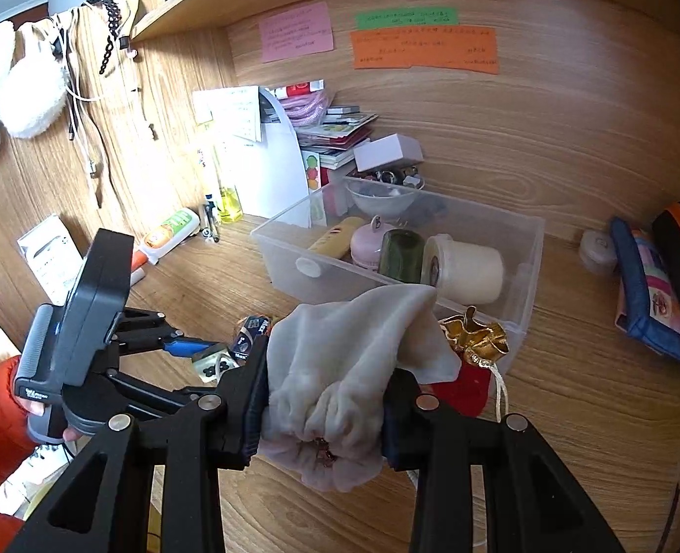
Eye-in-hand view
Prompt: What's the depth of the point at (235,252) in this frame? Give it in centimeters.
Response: 40.6 cm

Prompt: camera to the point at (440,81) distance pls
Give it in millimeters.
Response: 327 mm

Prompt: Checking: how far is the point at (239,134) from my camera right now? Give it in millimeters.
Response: 349 mm

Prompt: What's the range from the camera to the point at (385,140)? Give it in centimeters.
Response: 35.8 cm

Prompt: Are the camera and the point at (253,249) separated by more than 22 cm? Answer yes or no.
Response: yes

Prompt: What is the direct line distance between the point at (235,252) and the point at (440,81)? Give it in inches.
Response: 14.5 in

